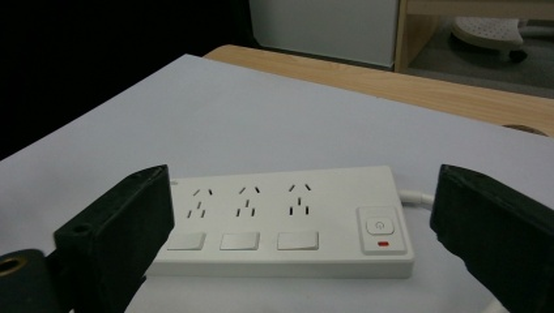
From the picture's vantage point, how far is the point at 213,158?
0.326 meters

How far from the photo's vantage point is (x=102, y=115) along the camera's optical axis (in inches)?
17.86

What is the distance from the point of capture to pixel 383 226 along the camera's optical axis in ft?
0.649

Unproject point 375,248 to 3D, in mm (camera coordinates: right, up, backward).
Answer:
(66, -61, -187)

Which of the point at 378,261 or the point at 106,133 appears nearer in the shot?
the point at 378,261

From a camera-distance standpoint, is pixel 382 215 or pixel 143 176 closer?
pixel 143 176

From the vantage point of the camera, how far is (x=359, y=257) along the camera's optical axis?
0.616ft

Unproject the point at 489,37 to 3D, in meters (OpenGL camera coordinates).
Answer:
(1.030, 0.578, -1.364)

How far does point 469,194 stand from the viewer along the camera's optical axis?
3.01 inches

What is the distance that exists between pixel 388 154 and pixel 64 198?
360 mm

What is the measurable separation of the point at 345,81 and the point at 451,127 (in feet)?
0.577

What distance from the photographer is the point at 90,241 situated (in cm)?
5.7

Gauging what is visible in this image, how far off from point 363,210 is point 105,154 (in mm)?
336

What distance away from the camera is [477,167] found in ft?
0.818

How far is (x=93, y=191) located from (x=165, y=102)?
0.177m

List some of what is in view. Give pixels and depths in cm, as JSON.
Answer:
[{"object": "strip", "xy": [288, 226], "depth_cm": 21.5}]

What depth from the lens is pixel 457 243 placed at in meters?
0.082

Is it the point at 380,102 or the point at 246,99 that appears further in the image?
the point at 246,99
